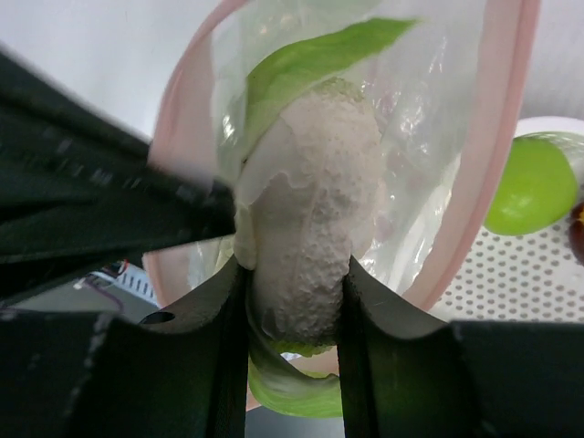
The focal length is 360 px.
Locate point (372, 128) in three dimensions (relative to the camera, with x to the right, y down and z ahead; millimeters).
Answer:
(24, -30, 114)

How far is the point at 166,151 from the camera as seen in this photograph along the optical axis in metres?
0.091

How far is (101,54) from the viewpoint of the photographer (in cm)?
40.0

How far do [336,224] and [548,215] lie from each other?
24.6 cm

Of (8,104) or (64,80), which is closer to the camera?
(8,104)

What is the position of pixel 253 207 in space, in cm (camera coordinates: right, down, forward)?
(-1.3, -0.4, 11.1)

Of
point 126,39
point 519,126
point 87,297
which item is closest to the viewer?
point 519,126

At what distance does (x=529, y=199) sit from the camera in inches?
10.45

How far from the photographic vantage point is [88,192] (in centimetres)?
8.0

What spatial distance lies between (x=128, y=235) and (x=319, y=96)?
0.067 m

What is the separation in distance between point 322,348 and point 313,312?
1.3 cm

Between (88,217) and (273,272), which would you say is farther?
(273,272)

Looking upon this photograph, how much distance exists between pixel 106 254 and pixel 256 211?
0.043 m

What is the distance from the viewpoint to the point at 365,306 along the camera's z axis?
8.9 cm

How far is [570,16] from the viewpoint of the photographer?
0.296 m

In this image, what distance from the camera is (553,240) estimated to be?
1.118 feet

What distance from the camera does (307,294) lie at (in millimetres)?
109

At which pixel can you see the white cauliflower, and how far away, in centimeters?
(315, 220), 10.7 centimeters
